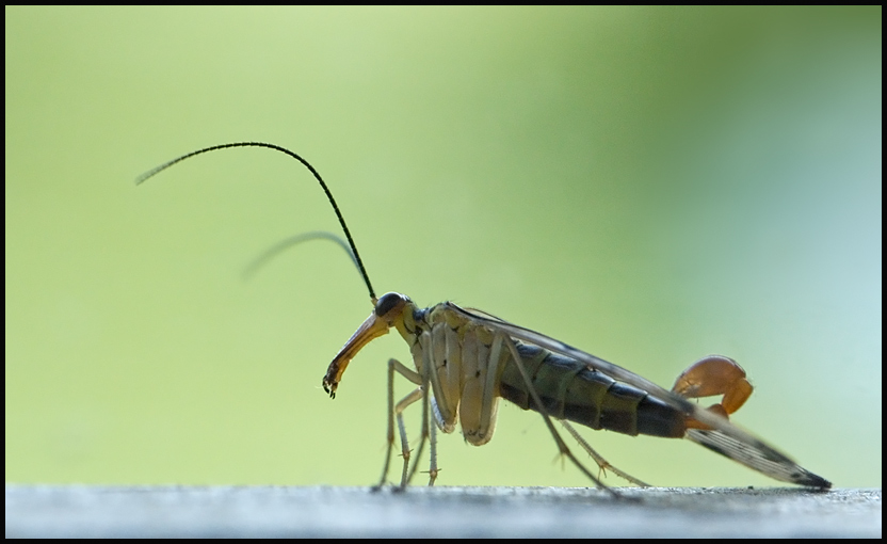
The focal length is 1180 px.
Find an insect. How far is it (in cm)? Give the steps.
Pixel: (536, 382)
Endpoints: (136, 179), (829, 483)
Span in the image = sqrt((829 - 136)^2 + (483 - 179)^2) = 757 px
Physical span ≈ 2.6 cm
Distance from the camera = focal length * physical span / span in the image = 1180 * 2.6 / 757 = 4.1 cm
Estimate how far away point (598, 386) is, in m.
0.039
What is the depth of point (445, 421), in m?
0.042
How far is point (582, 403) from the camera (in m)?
0.039
